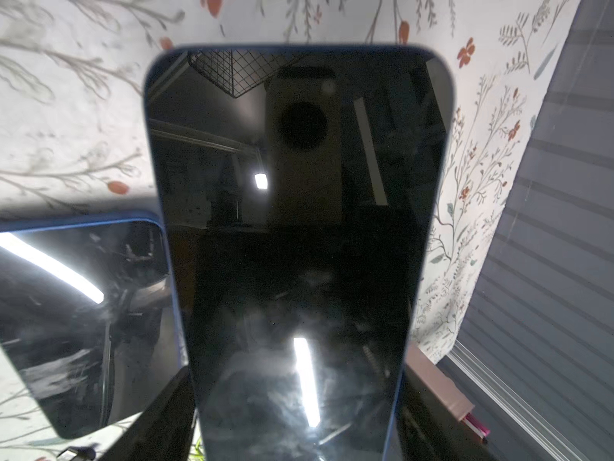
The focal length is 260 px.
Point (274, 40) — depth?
It's roughly 0.116 m from the lens.
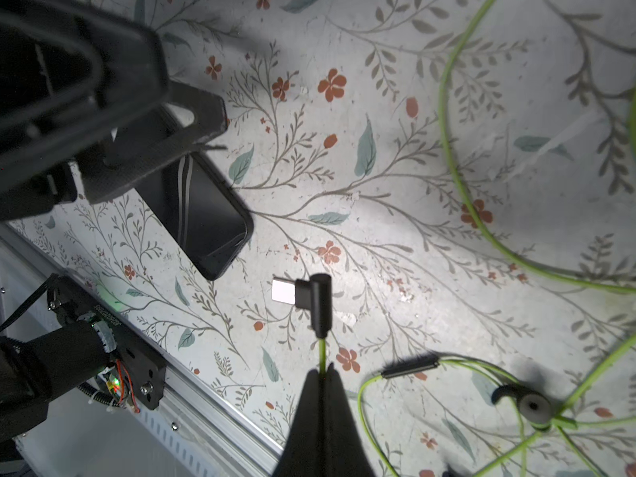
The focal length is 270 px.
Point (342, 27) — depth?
It's roughly 0.146 m from the lens.
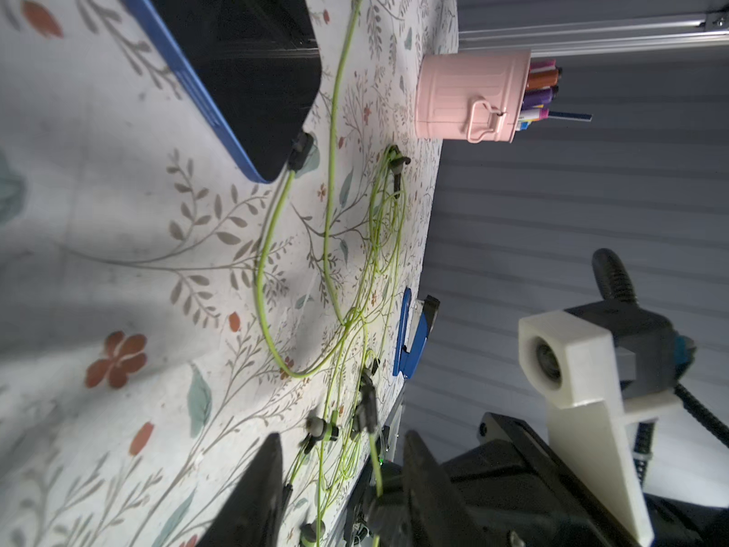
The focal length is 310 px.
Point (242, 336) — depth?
It's roughly 0.136 m from the lens.
